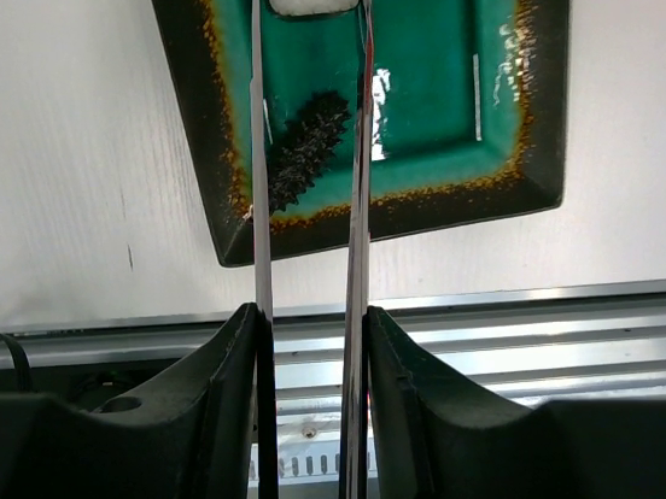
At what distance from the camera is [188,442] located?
62 millimetres

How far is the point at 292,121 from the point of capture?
25.9cm

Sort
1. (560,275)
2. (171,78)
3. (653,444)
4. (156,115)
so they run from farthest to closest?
(560,275) > (156,115) > (171,78) > (653,444)

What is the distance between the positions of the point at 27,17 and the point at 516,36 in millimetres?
258

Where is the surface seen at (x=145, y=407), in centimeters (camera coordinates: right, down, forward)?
(-2.8, 2.4, 7.0)

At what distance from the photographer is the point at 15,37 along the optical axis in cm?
24.5

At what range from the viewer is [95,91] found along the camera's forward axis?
25.7 cm

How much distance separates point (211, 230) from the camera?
10.36 inches

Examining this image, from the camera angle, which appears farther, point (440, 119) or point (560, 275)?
point (560, 275)

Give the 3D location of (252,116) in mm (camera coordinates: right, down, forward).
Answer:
(-43, -71, 251)

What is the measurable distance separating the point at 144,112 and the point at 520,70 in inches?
8.24

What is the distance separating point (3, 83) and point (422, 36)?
0.229 m

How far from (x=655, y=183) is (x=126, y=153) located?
329 millimetres

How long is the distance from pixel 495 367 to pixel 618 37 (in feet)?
0.730

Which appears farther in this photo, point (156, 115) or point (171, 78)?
point (156, 115)

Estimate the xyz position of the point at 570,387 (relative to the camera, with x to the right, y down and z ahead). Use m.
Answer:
(0.178, 0.104, 0.352)

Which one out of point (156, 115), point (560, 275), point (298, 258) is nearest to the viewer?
point (156, 115)

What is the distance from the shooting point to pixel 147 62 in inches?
10.02

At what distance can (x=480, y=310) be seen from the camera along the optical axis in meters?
0.331

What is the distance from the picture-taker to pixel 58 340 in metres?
0.308

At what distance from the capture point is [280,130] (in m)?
0.260

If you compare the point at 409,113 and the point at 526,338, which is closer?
the point at 409,113

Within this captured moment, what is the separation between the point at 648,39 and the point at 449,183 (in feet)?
0.463
